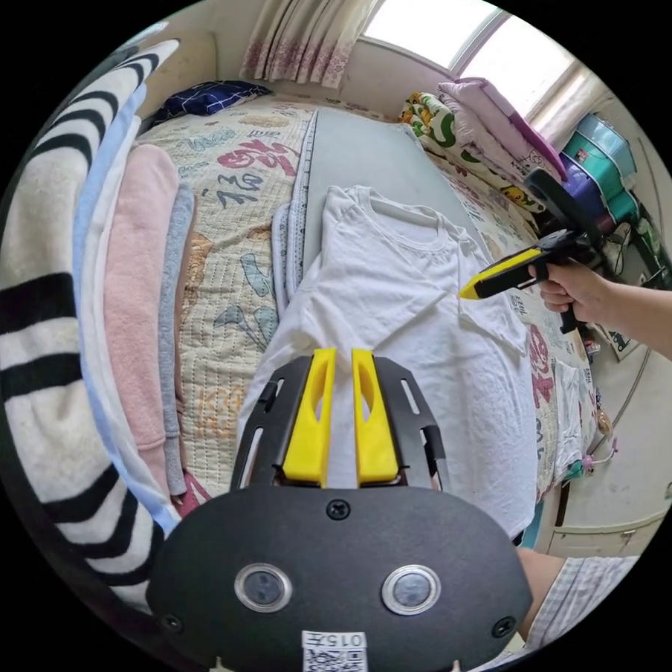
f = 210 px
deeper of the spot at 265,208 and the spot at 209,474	The spot at 265,208.
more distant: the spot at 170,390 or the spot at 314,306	The spot at 314,306.
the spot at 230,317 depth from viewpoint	0.232 m.
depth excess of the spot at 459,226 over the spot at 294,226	0.143 m.
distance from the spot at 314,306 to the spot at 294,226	0.153 m.
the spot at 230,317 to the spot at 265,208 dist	0.211 m.
